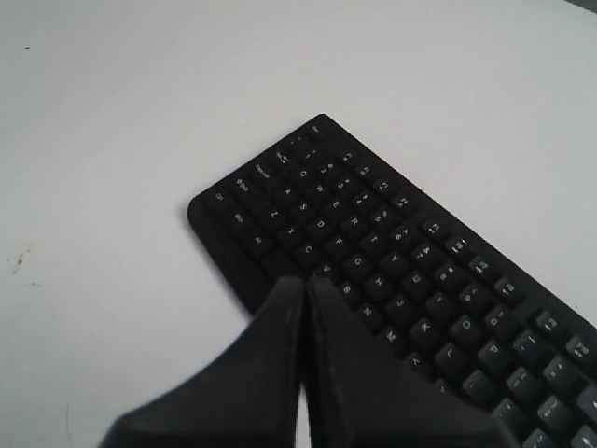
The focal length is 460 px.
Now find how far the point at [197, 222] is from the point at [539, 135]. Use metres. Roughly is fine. About 0.28 metres.
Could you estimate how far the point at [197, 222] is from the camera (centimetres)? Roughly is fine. It's about 34 centimetres away.
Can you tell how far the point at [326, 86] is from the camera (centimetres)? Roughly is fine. Somewhere near 43 centimetres.
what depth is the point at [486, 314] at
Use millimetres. Depth: 274 millimetres.
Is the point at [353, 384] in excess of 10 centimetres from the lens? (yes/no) No.
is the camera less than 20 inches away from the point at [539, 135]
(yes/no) Yes.
